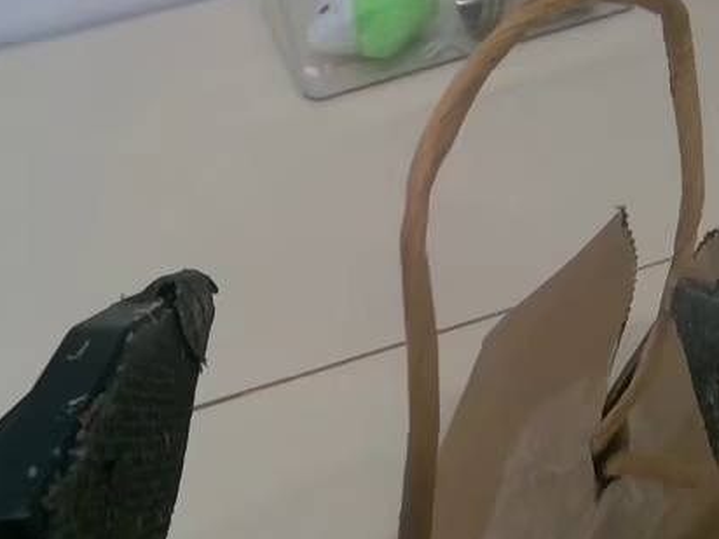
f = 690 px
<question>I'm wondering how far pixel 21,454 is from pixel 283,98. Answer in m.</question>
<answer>~0.411 meters</answer>
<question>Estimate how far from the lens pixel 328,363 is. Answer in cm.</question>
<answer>Roughly 29.7 centimeters from the viewpoint.</answer>
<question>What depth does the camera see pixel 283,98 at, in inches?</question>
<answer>I'd estimate 17.8 inches.</answer>
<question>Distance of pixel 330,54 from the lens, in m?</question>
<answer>I'd estimate 0.428 meters.</answer>
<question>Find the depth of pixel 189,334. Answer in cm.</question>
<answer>Its depth is about 9.6 centimeters.</answer>
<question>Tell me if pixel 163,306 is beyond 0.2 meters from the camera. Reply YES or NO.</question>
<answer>NO</answer>
